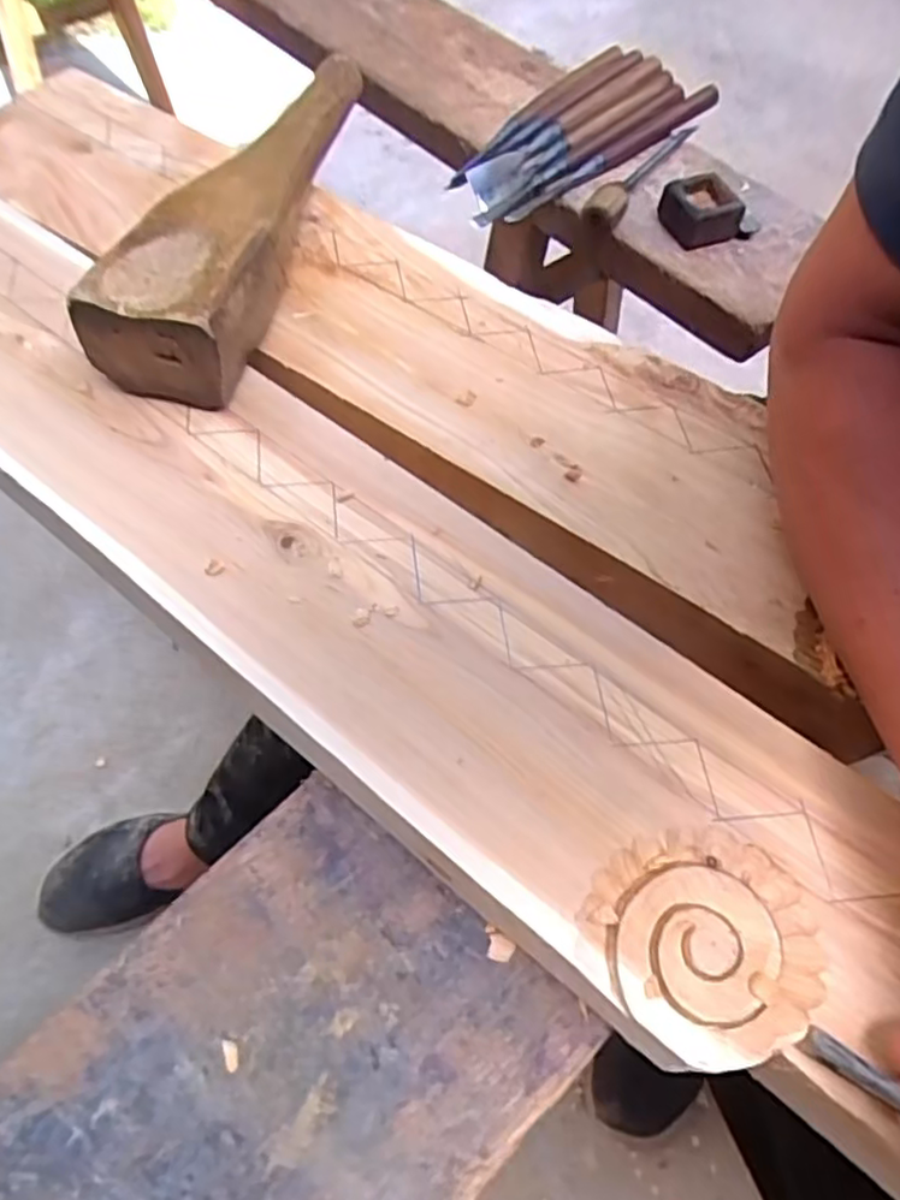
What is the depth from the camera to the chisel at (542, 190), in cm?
61.0
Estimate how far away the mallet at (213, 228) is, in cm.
38.4
